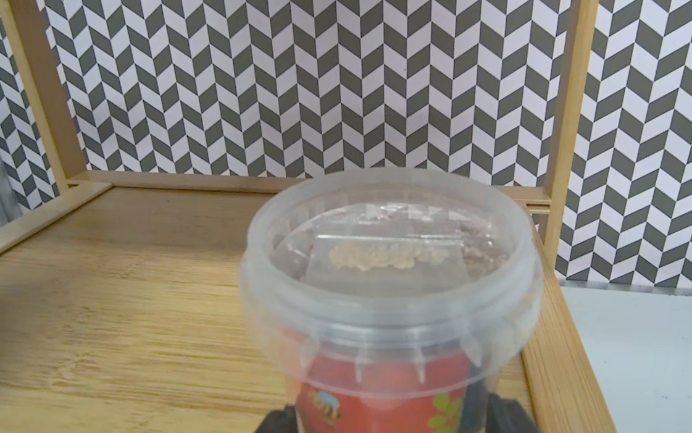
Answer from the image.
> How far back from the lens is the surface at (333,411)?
8.2 cm
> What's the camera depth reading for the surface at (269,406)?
13.6 cm
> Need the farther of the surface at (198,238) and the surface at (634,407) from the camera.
The surface at (634,407)
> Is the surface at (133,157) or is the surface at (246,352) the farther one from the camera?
The surface at (133,157)
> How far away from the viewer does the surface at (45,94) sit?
27.6 cm
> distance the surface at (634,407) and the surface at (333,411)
36.4 cm
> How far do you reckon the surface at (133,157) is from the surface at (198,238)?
37.6 cm
